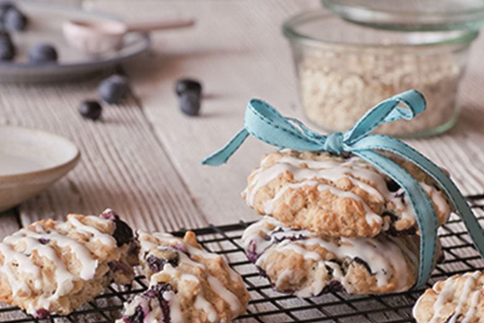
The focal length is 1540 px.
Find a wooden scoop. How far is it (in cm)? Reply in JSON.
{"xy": [113, 32], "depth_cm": 85.1}
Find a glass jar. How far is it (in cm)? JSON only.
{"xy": [391, 46], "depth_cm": 76.0}
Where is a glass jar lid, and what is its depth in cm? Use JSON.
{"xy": [421, 1], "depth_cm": 85.3}
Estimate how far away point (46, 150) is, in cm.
69.9
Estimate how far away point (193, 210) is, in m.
0.69
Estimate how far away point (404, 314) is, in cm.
60.3
